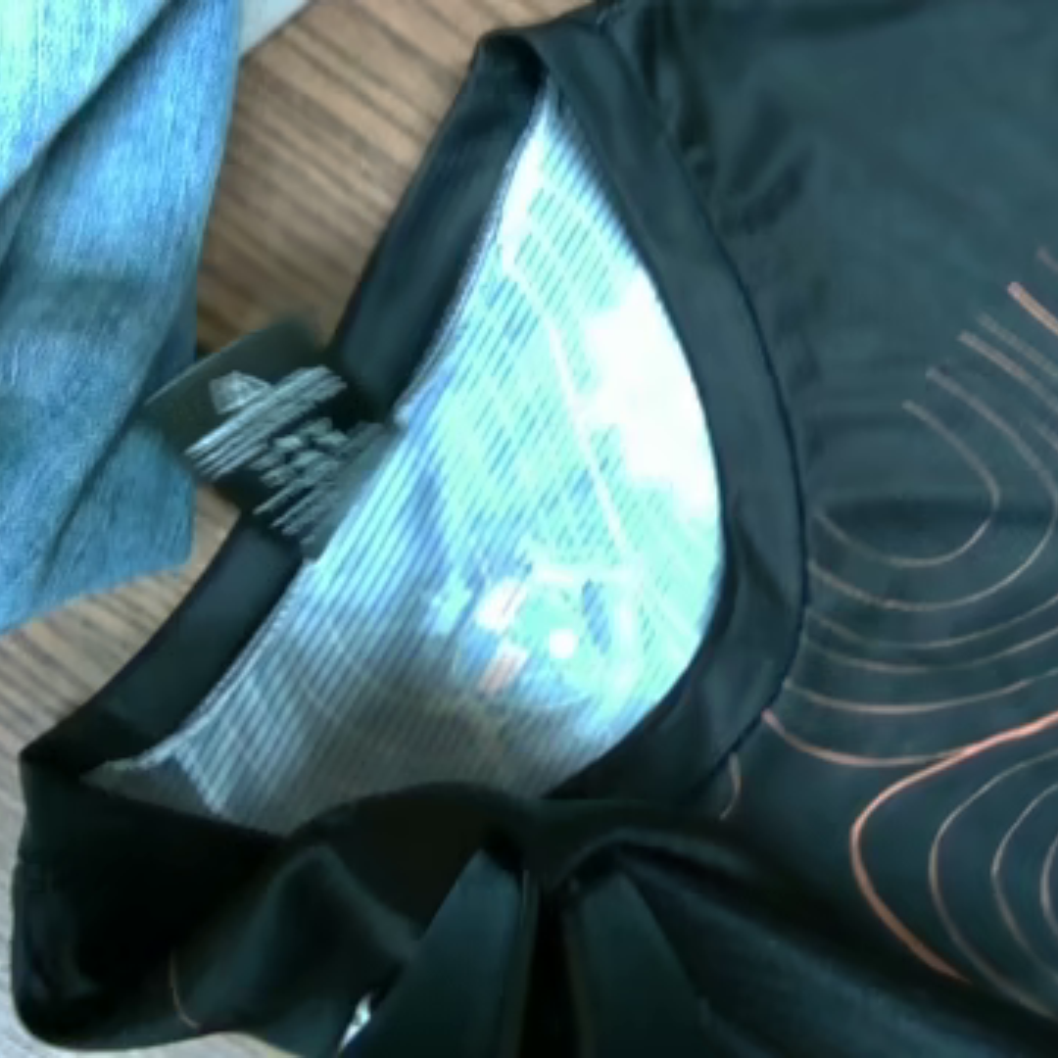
If the robot picked up the fabric seen at <1035, 797>, it would carry it to the black care label by moving it to the left in the frame.
The way the fabric seen at <1035, 797> must go, vertically in the frame, to land at the black care label is up.
